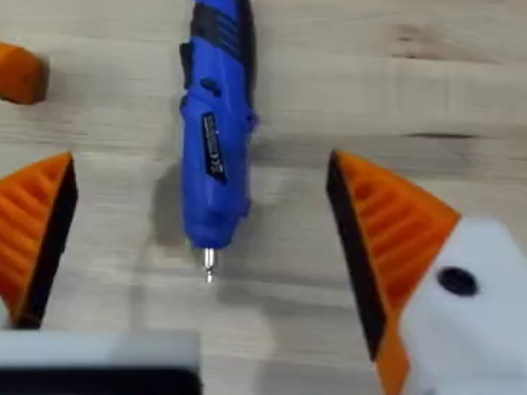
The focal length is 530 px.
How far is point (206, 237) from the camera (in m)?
0.366
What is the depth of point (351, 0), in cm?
41.4
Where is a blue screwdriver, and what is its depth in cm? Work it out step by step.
Pixel: (218, 50)
Opposite edges: (184, 126), (255, 125)
Size in pixels = √((255 − 184)² + (126 − 125)²) = 71 px
Actual size ≈ 5.1 cm
Depth = focal length × actual size / size in pixels = 530 × 5.1 / 71 = 38.1 cm
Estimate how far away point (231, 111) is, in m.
0.373
